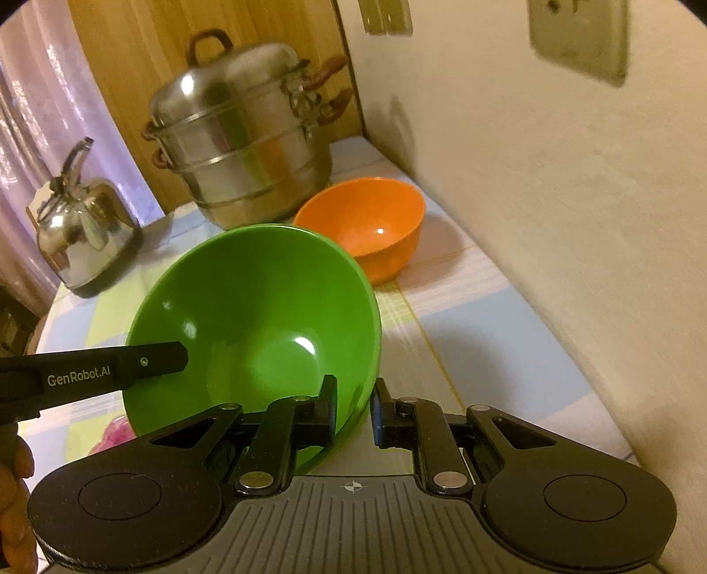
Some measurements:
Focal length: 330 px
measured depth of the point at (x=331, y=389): 11.1 centimeters
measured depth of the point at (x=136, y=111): 49.0 centimeters
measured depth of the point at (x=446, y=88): 31.5 centimeters
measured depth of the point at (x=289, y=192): 48.2 centimeters
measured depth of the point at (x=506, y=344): 30.1 centimeters
